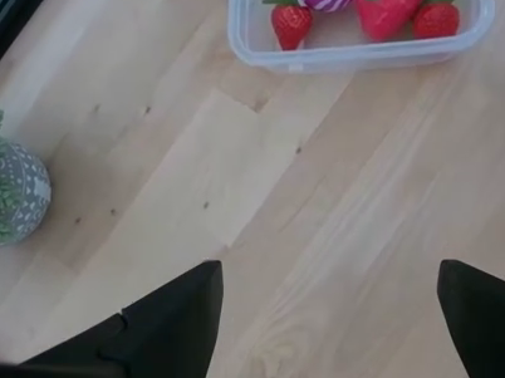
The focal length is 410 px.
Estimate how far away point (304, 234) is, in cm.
30.5
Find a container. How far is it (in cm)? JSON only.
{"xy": [337, 50], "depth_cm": 26.9}
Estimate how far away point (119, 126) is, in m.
0.351
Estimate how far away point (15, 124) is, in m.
0.374
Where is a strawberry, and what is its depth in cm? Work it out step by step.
Pixel: (292, 19)
Edge pixels: (272, 22), (306, 9)
Apparent size = sqrt((306 - 272)**2 + (22 - 9)**2) = 36 px
Real size ~ 2.7 cm
Depth = focal length * real size / apparent size = 410 * 2.7 / 36 = 30.8 cm
